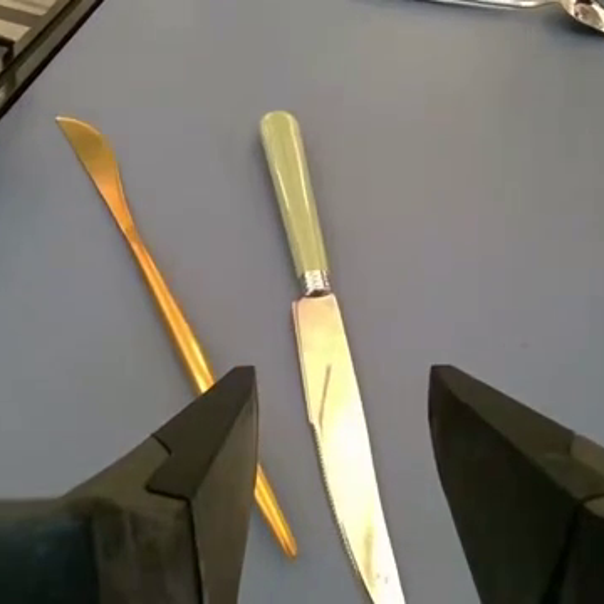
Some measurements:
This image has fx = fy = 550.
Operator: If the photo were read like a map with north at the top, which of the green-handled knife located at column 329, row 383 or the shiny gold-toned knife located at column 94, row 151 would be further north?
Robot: the shiny gold-toned knife
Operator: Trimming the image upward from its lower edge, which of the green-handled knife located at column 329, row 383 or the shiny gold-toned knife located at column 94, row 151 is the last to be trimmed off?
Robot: the shiny gold-toned knife
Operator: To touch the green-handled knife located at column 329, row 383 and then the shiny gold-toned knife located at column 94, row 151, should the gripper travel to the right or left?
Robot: left
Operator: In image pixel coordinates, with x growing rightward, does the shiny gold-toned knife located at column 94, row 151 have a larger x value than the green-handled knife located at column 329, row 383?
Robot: no
